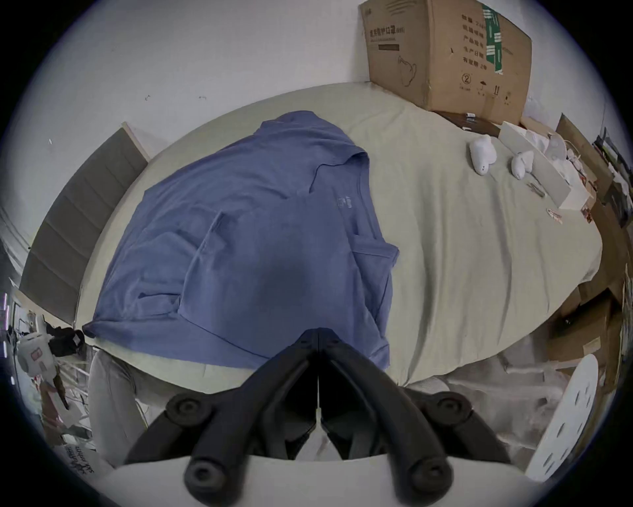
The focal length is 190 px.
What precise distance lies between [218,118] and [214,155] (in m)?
0.613

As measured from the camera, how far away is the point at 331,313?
6.54 inches

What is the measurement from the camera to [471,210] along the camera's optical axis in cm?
19.8

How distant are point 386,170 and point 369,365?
272 mm

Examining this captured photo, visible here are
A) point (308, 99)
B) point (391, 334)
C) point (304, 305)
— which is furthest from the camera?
point (308, 99)

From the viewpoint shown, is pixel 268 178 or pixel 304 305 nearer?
pixel 304 305

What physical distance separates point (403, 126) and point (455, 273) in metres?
0.359

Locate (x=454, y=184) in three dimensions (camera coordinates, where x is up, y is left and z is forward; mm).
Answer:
(107, -212, 226)

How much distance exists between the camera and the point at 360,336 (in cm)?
15.2

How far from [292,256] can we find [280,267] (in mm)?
18

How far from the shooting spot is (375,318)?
15.9cm

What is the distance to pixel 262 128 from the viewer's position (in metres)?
0.438

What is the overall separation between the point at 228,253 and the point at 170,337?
14.4 cm

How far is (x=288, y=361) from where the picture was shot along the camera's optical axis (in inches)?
2.81

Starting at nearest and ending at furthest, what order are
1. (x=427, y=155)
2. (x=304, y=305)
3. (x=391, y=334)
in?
(x=391, y=334) → (x=304, y=305) → (x=427, y=155)

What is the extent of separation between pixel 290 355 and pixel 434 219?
219 millimetres

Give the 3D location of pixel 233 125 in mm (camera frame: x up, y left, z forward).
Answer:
(491, 317, 564)

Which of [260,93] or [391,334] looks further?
[260,93]

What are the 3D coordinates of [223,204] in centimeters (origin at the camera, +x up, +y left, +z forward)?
(8.4, 15.7, 28.5)

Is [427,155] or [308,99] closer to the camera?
[427,155]

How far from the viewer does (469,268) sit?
163 millimetres

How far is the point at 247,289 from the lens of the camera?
0.199 m

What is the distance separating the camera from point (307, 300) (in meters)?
0.178
